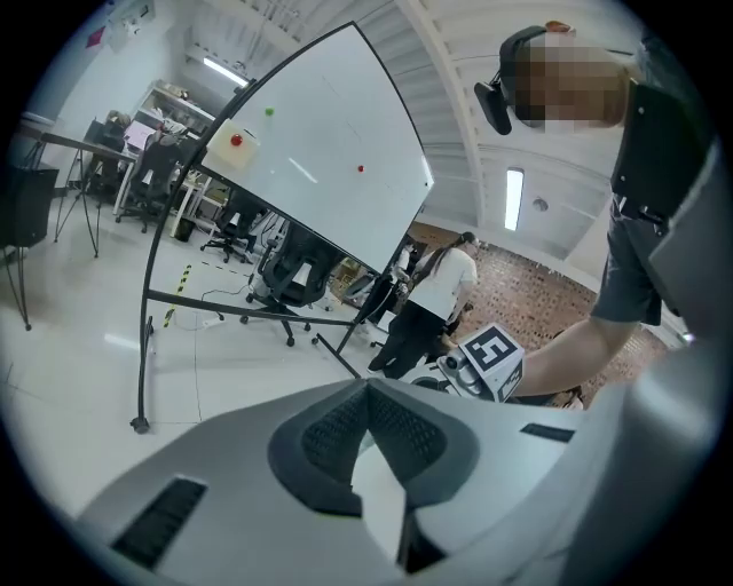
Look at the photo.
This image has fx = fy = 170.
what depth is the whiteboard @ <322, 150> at 0.65 metres.
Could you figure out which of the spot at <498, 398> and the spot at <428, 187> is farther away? The spot at <428, 187>.
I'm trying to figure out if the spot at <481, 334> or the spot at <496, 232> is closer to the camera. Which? The spot at <481, 334>.
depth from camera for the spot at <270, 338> 1.40 metres.
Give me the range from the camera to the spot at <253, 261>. 2.94 metres.
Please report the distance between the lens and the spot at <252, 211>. 2.24 metres.
